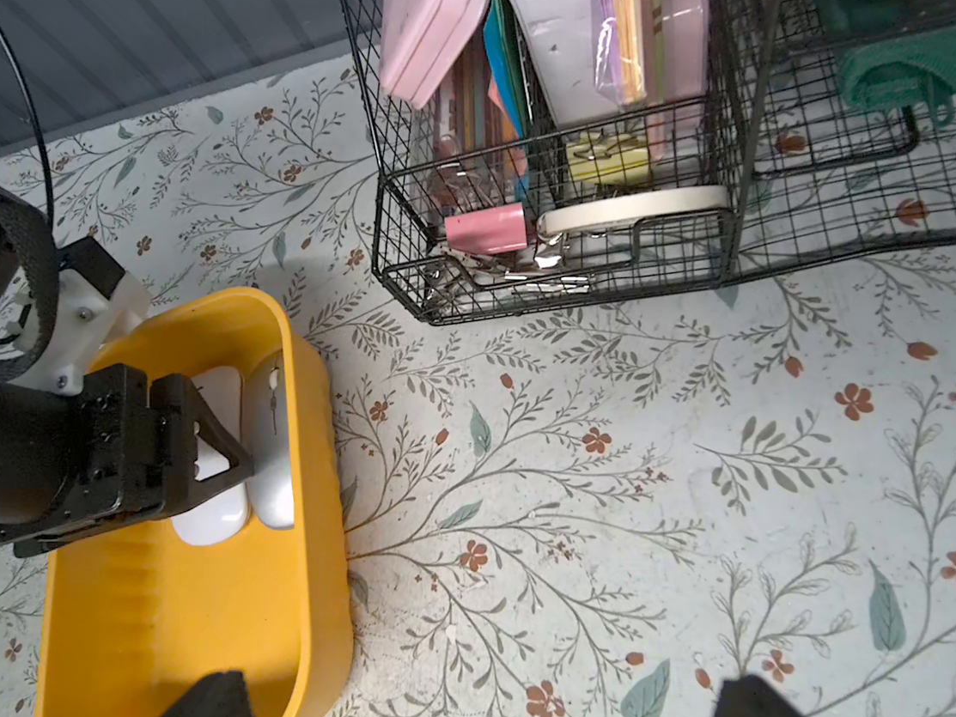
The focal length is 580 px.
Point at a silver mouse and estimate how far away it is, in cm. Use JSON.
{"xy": [262, 387], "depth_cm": 37.4}
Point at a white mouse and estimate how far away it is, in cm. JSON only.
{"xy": [216, 519], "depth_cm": 36.2}
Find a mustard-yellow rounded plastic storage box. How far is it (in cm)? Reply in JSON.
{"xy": [164, 612], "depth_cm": 36.0}
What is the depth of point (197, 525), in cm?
36.3
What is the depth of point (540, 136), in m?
0.30
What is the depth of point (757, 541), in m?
0.28
